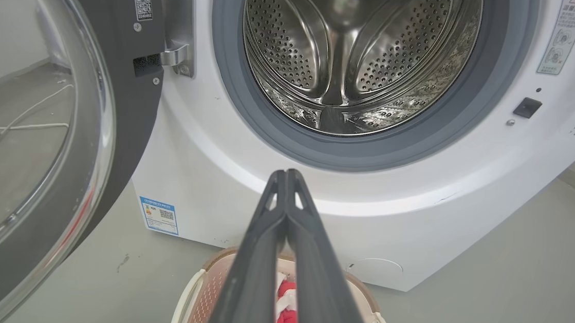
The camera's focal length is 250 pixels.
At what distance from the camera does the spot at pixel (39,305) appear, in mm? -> 436 mm.
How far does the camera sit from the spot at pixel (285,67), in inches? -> 28.0 in.
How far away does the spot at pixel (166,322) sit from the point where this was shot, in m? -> 0.460 m.
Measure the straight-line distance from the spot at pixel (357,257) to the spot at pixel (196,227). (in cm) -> 33.4 cm.
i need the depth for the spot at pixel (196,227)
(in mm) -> 522 mm.
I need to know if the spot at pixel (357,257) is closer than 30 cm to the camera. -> Nope.
